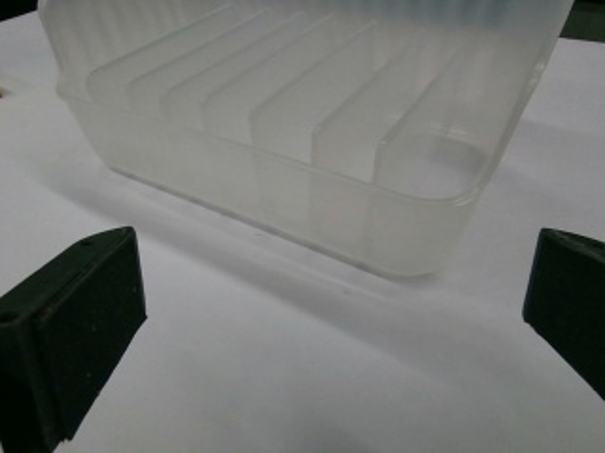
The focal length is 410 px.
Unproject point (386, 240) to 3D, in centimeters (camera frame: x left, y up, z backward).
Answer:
(-3.3, -0.6, -16.1)

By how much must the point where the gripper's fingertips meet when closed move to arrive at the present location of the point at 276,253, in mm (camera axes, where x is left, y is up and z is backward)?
(19, -7, -83)

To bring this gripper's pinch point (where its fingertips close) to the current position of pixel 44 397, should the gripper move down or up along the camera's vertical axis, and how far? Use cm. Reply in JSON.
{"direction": "down", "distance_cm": 1.9}

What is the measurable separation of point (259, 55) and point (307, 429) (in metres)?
0.184

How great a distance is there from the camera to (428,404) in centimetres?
14.3

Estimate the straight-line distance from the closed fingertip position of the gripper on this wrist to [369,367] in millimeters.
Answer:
64

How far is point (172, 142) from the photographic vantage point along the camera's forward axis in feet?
0.622

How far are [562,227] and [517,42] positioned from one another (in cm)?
9.8

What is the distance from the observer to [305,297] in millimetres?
177

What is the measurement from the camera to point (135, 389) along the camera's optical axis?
15.0cm

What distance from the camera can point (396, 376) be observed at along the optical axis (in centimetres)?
15.0

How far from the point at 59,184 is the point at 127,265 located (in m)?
0.193

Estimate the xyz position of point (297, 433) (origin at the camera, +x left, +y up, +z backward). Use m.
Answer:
(0.002, -0.069, -0.137)

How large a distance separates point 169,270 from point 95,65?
137 mm

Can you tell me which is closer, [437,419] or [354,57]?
[437,419]

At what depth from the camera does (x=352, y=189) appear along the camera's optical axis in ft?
0.490

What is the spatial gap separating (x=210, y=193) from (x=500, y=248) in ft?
0.463

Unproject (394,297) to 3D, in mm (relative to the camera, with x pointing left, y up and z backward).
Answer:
(-39, -30, -175)

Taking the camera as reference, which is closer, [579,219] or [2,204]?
[579,219]

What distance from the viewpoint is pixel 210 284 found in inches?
7.22

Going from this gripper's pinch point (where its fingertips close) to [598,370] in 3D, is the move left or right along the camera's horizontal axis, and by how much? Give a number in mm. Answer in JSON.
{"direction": "right", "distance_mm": 48}

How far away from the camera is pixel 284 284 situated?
0.597 ft

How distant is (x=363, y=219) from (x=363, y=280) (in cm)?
3.6

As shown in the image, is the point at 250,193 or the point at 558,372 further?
the point at 250,193

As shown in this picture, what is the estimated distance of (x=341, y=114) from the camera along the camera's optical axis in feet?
0.540

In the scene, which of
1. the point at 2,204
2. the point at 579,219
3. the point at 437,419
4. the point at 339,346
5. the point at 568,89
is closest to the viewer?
the point at 437,419

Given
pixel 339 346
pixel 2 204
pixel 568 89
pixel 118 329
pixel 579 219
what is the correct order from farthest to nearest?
pixel 568 89, pixel 2 204, pixel 579 219, pixel 339 346, pixel 118 329
